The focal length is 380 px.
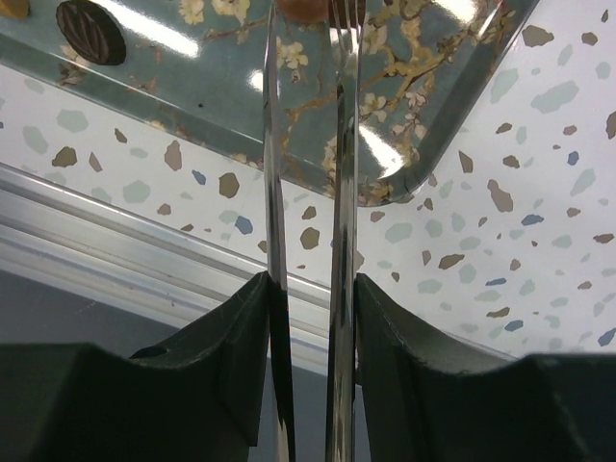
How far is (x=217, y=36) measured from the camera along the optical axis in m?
0.213

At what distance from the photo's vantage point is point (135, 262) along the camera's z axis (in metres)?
0.292

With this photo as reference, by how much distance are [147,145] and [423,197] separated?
19.2 centimetres

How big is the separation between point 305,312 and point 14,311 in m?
0.244

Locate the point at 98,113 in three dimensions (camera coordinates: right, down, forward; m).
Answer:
(-0.139, -0.079, 0.240)

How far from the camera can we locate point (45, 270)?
293 mm

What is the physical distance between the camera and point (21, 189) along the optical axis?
0.860ft

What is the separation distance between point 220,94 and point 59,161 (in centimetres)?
12.4

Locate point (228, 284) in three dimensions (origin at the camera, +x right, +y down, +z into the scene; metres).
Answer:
(-0.069, 0.038, 0.303)

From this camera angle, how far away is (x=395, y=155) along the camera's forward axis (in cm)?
25.0

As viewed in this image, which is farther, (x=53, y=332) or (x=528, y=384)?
(x=53, y=332)

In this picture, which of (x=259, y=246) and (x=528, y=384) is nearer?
(x=528, y=384)

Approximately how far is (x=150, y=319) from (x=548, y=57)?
0.344m

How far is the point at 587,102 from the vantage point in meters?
0.238

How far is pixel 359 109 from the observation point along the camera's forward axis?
23.3cm

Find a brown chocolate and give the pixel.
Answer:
(301, 8)

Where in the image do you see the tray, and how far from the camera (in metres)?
(192, 87), 0.227 metres

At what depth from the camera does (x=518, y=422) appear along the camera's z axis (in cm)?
3.5

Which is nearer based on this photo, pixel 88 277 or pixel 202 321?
pixel 202 321
